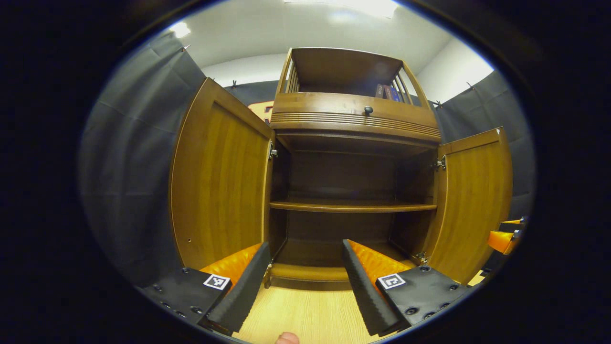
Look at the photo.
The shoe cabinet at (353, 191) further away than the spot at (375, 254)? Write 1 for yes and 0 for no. 1
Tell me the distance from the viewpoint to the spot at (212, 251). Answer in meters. Somewhere near 0.200 meters.
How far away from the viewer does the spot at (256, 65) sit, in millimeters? Close to 1574 millimeters.
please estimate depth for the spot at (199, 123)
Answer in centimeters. The depth is 17.5 centimeters.
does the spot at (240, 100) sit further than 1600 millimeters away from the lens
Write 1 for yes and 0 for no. 0
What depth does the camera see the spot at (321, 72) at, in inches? Estimated at 27.7 inches.
